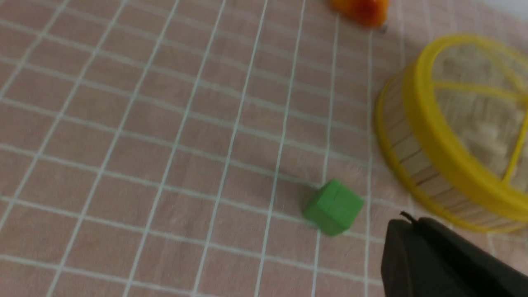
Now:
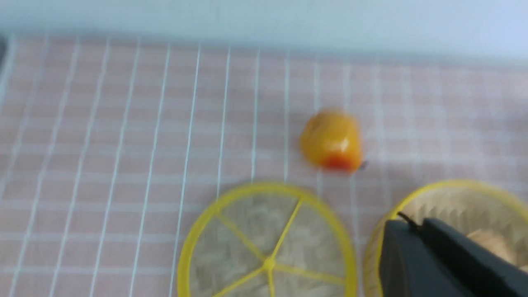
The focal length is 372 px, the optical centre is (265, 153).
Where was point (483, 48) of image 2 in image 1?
out of view
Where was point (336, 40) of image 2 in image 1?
out of view
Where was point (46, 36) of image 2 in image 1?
out of view
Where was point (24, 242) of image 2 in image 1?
out of view
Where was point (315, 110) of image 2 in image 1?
out of view
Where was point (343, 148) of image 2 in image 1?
out of view
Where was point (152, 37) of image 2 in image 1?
out of view
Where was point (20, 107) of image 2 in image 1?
out of view
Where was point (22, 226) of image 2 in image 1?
out of view
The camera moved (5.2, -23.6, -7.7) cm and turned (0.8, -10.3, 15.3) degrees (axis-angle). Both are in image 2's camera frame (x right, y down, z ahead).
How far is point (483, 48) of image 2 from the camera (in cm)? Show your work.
Same point in image 1: out of view, so can't triangulate
Estimated depth: about 62.3 cm
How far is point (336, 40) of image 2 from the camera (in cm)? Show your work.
Same point in image 1: out of view, so can't triangulate
Estimated depth: about 61.8 cm
